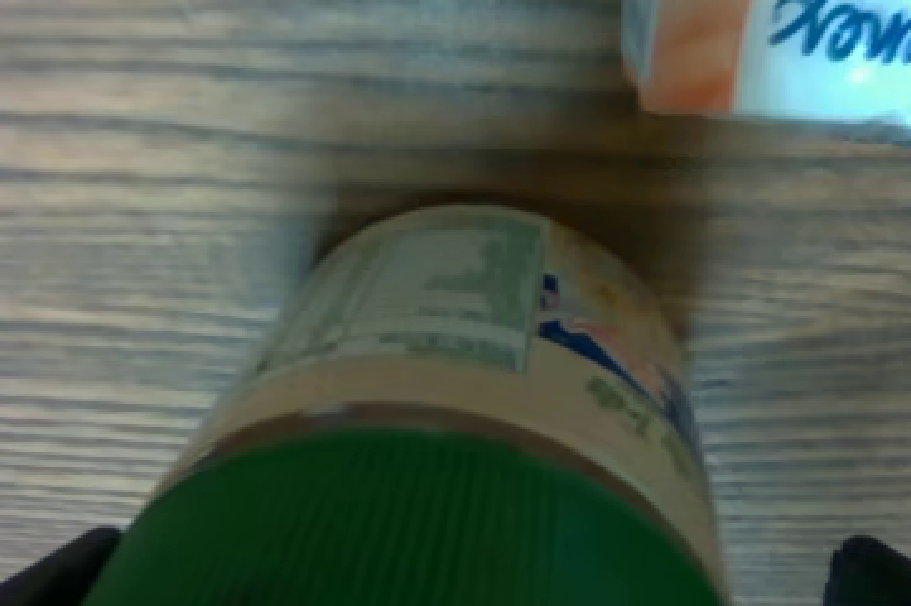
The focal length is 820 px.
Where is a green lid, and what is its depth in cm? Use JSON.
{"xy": [384, 582], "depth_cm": 6.0}
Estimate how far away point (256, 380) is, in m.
0.089
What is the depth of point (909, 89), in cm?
8.9
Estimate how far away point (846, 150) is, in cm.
11.8
